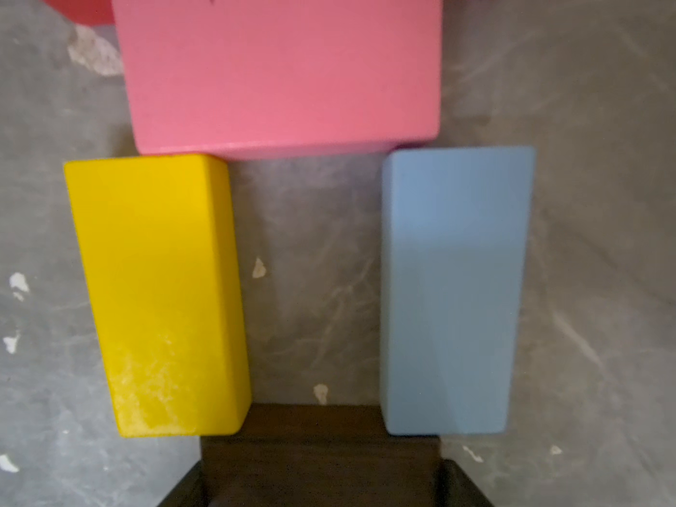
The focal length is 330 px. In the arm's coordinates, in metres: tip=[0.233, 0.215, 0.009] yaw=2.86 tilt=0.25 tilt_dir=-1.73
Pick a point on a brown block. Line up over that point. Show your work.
Brown block: at (317, 501)
Going straight down, the gripper lands at: (320, 478)
Offset right in the picture ≈ -0.001 m
Offset up in the picture ≈ 0.004 m
Picture right, in the arm's axes = (cos(yaw), sin(yaw)) = (cos(2.86), sin(2.86)) = (-0.961, 0.278)
Picture up, in the arm's axes = (-sin(yaw), cos(yaw)) = (-0.278, -0.961)
Move = offset right · picture right + offset up · picture up = -0.001 · (-0.961, 0.278) + 0.004 · (-0.278, -0.961) = (0.000, -0.004) m
Goal = tip + move = (0.233, 0.215) + (0.000, -0.004) = (0.233, 0.211) m
Length of the move = √(0.000² + (-0.004)²) = 0.004 m
Lined up before the move (within 0.02 m)? 0.004 < 0.02, so yes
